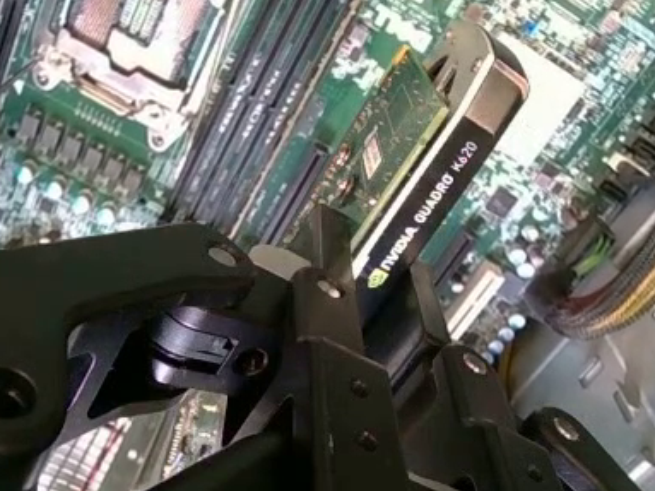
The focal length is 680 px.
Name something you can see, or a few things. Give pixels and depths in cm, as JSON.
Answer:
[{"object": "gpu", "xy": [436, 163], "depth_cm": 13.1}]

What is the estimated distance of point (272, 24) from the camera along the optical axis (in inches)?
11.52

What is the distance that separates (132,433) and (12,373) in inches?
10.36

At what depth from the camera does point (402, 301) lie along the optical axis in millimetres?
139

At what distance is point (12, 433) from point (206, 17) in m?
0.256

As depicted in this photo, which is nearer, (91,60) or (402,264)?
(402,264)

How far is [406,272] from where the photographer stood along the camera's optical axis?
5.64 inches

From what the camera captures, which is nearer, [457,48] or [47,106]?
[457,48]

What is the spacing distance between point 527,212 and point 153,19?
189mm

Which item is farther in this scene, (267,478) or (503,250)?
(503,250)

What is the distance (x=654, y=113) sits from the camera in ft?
0.987

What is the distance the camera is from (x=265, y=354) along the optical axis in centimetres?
11.4

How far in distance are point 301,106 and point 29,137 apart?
0.411ft

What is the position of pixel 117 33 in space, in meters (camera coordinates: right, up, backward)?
(-0.090, 0.090, -0.296)

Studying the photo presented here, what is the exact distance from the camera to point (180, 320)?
10.4 centimetres

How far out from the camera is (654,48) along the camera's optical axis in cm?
29.1

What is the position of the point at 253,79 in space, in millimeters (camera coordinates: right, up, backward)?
(-32, 72, -302)

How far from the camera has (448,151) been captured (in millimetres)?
130
